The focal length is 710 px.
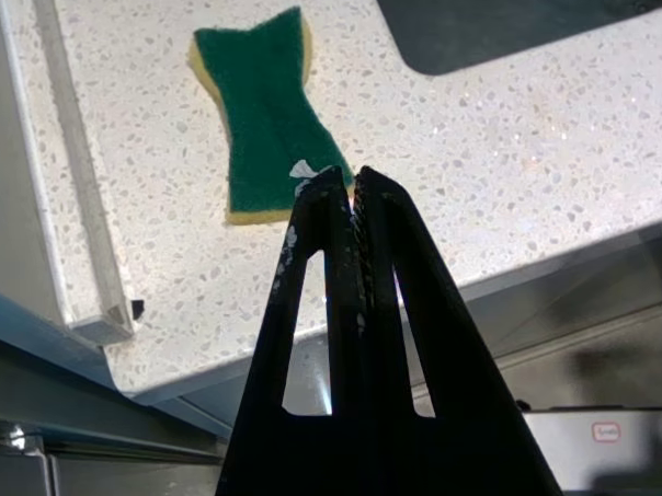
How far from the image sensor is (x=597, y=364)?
1174 millimetres

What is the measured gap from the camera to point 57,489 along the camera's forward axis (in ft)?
1.130

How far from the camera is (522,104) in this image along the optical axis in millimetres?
328

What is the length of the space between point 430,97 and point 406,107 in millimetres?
13

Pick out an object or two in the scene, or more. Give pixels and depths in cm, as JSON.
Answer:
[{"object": "sponge", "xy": [266, 113], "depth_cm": 31.7}]

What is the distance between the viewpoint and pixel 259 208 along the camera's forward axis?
306mm

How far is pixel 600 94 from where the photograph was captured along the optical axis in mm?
333

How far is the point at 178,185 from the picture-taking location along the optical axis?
12.52 inches

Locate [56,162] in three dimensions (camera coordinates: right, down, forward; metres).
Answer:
(-0.108, -0.034, 0.275)

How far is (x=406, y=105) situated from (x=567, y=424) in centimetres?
68.5

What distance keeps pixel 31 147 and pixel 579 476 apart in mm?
797

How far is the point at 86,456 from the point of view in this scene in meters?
0.412

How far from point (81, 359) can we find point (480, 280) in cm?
16.8

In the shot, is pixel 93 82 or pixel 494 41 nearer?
pixel 93 82

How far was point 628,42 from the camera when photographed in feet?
1.127

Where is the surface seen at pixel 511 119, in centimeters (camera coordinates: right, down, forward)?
(8.1, -5.8, 32.5)

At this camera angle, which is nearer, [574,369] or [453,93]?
[453,93]
